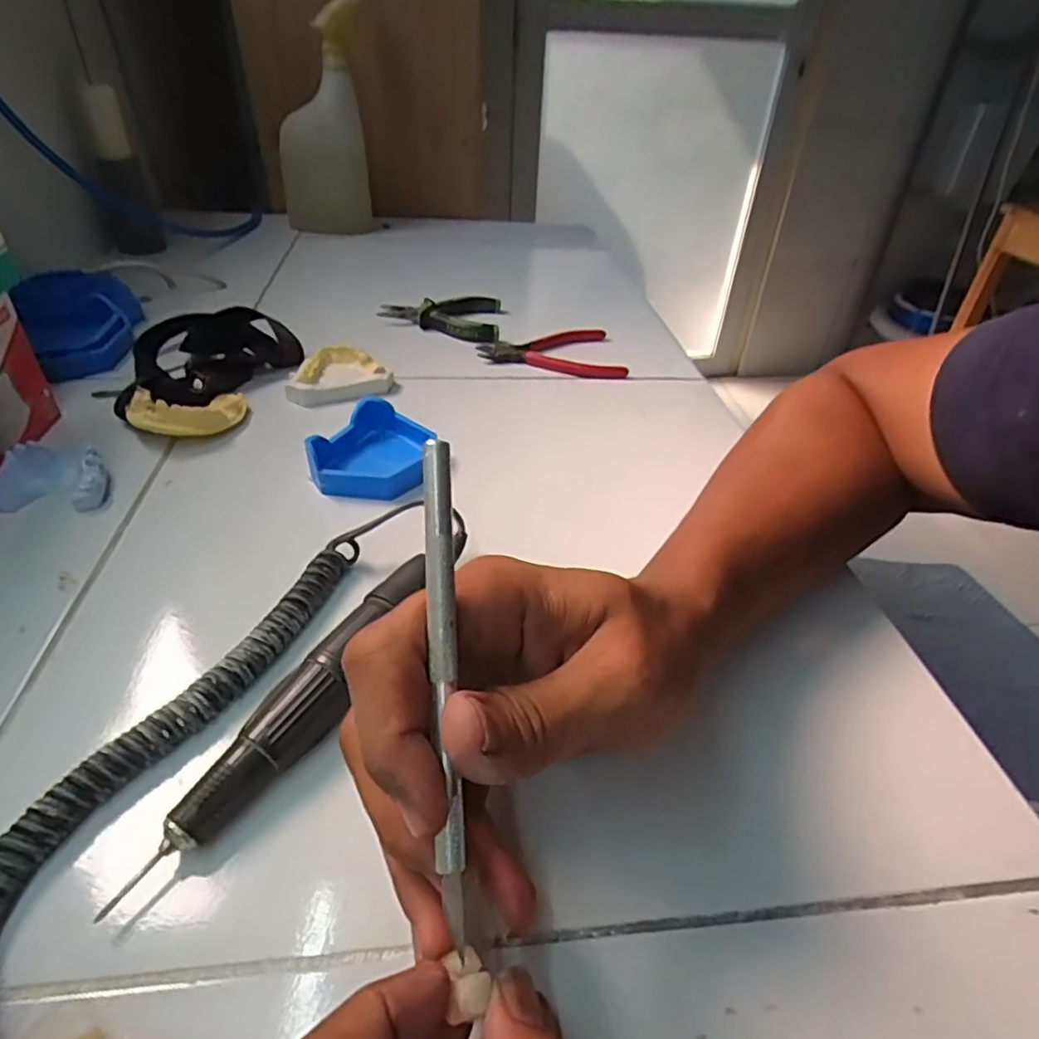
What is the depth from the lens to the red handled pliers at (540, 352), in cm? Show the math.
Edge pixels: (478, 346), (628, 372)
Physical size parallel to the image plane ≈ 13.4 cm
Size in pixels = √((628 − 478)² + (372 − 346)²) = 152 px
Focal length ≈ 640 px
Distance from the camera = focal length × physical size / size in pixels = 640 × 13.4 / 152 = 56.4 cm
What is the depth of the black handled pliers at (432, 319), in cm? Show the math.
Edge pixels: (378, 313), (499, 313)
Physical size parallel to the image plane ≈ 11.4 cm
Size in pixels = 499 − 378 = 121 px
Distance from the camera = focal length × physical size / size in pixels = 640 × 11.4 / 121 = 60.3 cm
